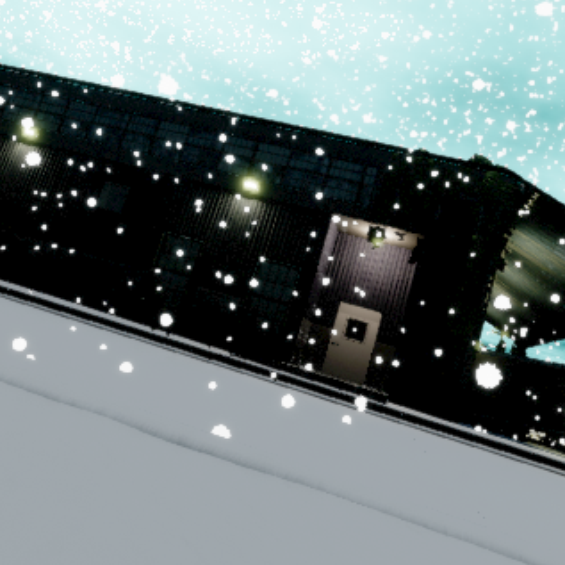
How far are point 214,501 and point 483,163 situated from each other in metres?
17.6

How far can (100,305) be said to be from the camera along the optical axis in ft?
64.4

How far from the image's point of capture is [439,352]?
1005 cm

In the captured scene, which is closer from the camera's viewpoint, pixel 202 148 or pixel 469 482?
pixel 469 482

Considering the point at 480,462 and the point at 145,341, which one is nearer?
the point at 480,462

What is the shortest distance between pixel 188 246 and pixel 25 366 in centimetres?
1406

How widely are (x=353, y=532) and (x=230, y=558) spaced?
80cm

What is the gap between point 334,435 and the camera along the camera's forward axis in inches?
305

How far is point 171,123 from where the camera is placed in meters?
20.4

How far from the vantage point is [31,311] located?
44.9 feet

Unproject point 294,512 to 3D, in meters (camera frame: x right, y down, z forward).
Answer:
(0.05, 0.92, 2.42)

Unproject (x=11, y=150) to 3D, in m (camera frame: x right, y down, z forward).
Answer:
(-10.25, -5.07, 21.35)

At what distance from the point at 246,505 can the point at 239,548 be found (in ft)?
1.63

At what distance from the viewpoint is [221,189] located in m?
19.5

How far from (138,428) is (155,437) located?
0.36 feet

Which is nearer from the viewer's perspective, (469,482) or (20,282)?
(469,482)

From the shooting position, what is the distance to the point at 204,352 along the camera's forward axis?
14970mm

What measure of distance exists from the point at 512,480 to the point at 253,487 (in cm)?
757

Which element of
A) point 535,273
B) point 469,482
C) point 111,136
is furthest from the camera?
point 535,273

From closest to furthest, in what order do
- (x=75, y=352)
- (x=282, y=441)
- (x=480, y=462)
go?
(x=282, y=441)
(x=75, y=352)
(x=480, y=462)

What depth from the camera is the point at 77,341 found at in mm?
9778

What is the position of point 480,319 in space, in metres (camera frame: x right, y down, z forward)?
(5.87, 1.03, 17.01)

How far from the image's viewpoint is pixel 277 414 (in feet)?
26.4
